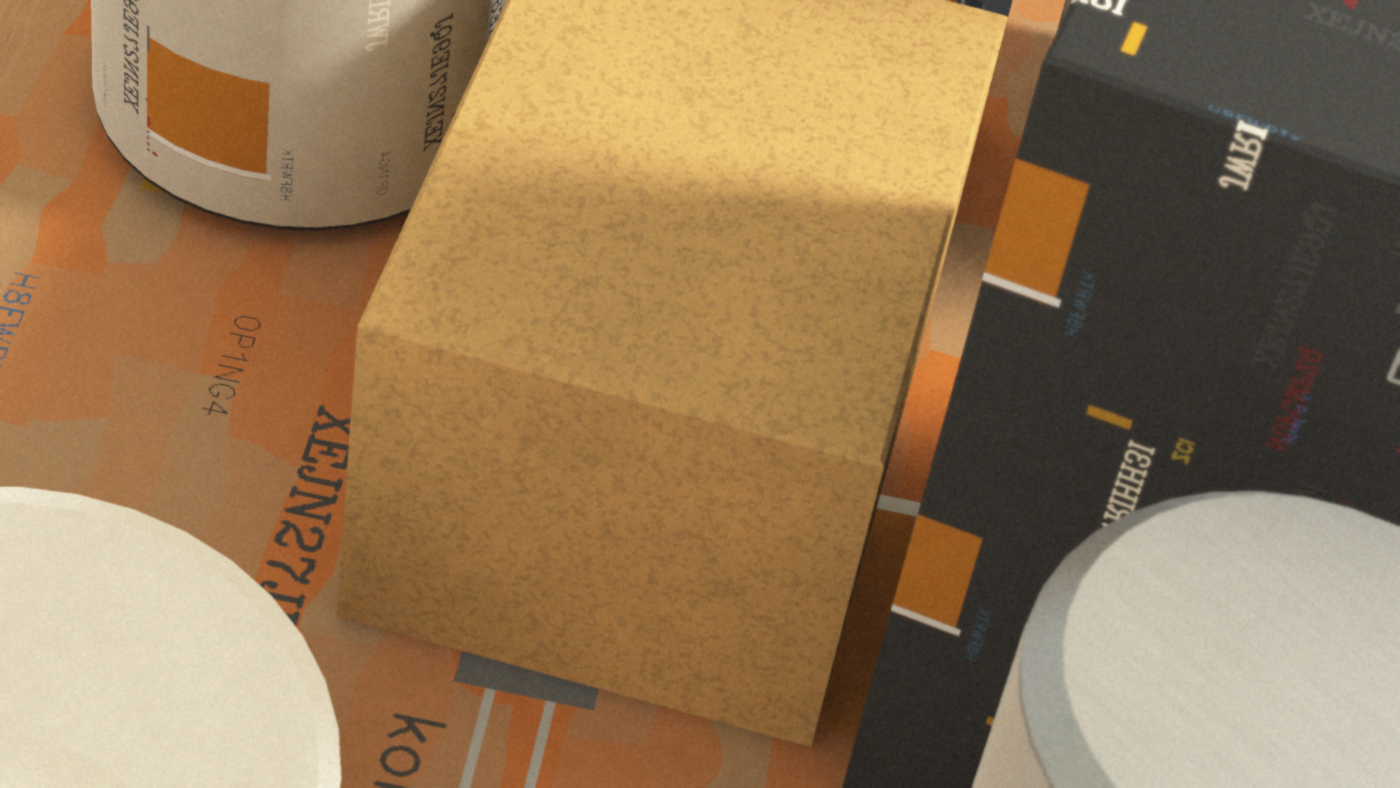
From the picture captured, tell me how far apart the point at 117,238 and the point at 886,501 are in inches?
5.57

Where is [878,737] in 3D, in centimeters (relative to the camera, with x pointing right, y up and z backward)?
(2.7, -5.2, -47.3)

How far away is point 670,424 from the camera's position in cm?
44.8

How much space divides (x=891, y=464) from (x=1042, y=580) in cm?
10.1

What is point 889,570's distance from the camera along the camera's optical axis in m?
0.519

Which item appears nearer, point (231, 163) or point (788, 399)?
point (788, 399)

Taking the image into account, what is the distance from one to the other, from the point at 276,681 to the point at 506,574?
4.3 centimetres

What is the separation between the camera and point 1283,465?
0.406 meters

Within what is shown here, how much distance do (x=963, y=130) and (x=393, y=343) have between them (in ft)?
0.333

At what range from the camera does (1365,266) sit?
1.245ft

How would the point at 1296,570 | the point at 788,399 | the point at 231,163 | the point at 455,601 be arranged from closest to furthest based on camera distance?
the point at 1296,570
the point at 788,399
the point at 455,601
the point at 231,163

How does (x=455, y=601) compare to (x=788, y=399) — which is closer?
(x=788, y=399)

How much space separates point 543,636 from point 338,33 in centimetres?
10.7

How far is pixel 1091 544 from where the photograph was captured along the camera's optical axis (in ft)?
1.207

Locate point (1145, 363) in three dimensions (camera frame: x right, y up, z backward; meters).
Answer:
(0.057, 0.004, -0.403)

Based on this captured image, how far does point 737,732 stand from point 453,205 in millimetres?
95

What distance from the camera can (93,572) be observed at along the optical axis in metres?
0.467

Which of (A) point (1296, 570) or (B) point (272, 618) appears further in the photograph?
(B) point (272, 618)

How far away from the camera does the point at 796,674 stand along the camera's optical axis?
0.480m

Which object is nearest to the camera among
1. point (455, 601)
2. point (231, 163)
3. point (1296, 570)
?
point (1296, 570)

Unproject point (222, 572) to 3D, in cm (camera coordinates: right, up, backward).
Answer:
(-7.0, -2.6, -45.9)

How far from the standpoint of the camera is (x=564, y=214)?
469 mm

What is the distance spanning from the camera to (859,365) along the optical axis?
455 millimetres
